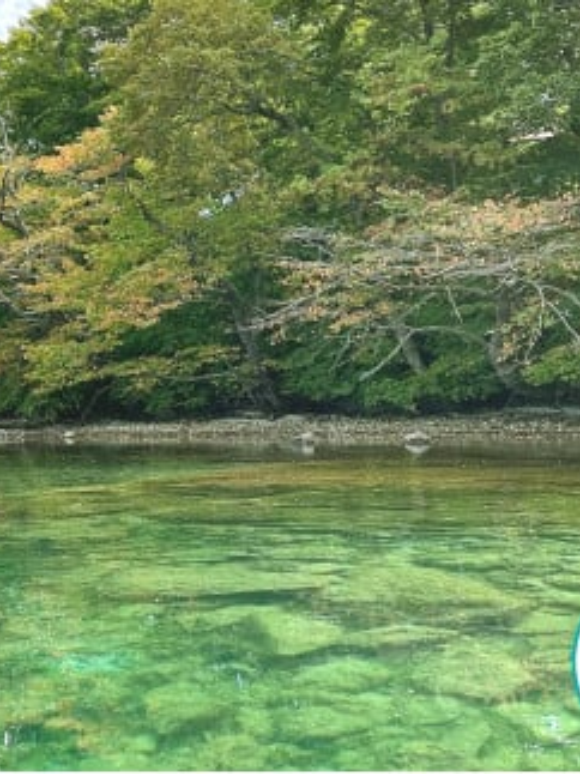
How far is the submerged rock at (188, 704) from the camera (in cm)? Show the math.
Edge pixels: (144, 710), (233, 703)
Physical size ≈ 27.4 cm
Size in pixels = √((233 - 144)² + (710 - 703)²) = 89 px
Focal length ≈ 980 px
Depth = focal length · physical size / size in pixels = 980 · 27.4 / 89 = 301.7 cm
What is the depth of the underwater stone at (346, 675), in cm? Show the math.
Edge pixels: (291, 678), (390, 678)
Physical size ≈ 32.7 cm
Size in pixels = 390 - 291 = 99 px
Depth = focal length · physical size / size in pixels = 980 · 32.7 / 99 = 323.7 cm
